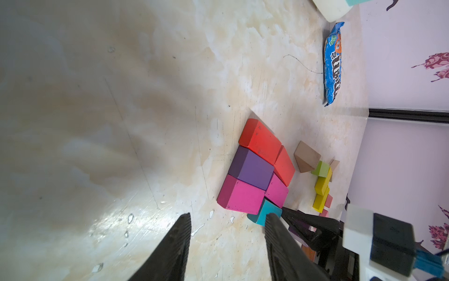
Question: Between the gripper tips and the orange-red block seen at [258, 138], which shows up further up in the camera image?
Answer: the orange-red block seen at [258, 138]

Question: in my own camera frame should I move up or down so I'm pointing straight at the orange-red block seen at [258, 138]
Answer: up

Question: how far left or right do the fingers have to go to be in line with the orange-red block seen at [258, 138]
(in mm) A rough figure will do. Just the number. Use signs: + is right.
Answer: 33

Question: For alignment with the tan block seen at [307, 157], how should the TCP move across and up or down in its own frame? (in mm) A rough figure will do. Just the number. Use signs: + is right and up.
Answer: (136, -61)

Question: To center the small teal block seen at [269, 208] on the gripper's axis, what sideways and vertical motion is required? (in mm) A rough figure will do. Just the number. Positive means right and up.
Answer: (55, -83)

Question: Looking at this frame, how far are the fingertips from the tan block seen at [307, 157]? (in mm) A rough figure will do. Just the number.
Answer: 215

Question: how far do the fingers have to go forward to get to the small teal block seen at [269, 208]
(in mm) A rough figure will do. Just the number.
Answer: 79

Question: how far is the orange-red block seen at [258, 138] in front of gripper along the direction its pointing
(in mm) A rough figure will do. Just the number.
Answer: 83

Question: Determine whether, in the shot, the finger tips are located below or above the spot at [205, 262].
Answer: above

